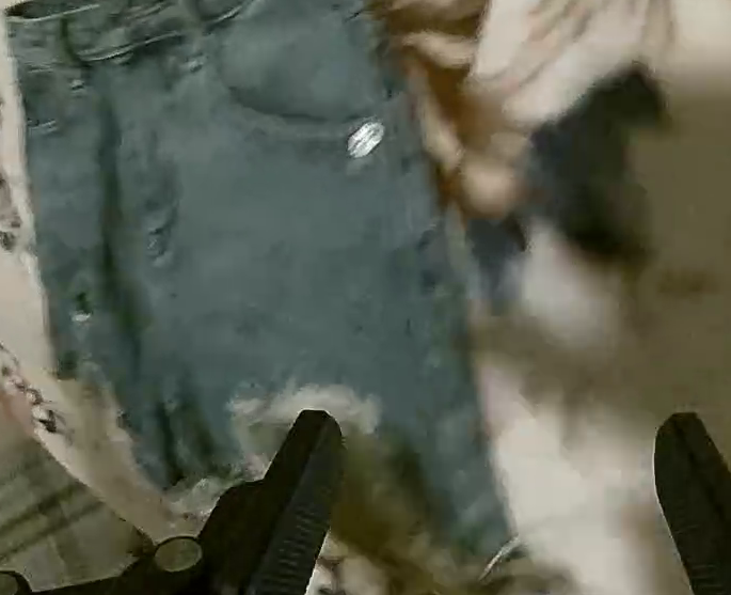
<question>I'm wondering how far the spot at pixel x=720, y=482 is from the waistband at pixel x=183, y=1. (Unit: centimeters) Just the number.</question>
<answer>23.2</answer>
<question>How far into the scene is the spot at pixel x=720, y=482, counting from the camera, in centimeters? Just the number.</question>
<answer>7.9</answer>
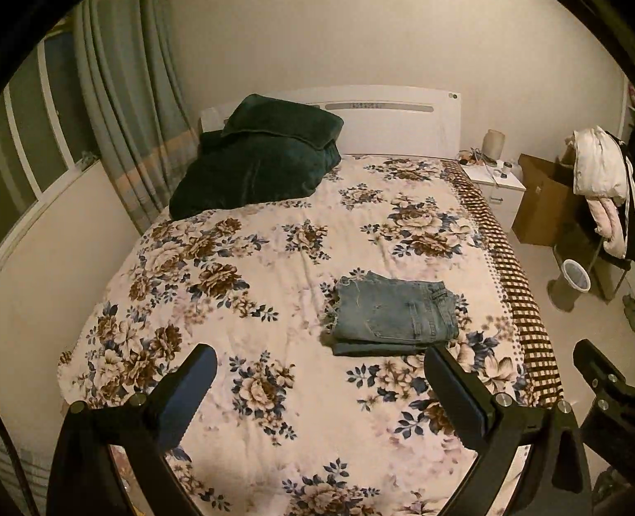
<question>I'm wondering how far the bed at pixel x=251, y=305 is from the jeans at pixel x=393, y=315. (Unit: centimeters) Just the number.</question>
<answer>42.7</answer>
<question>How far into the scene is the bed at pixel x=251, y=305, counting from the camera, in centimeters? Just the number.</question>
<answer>76.2</answer>
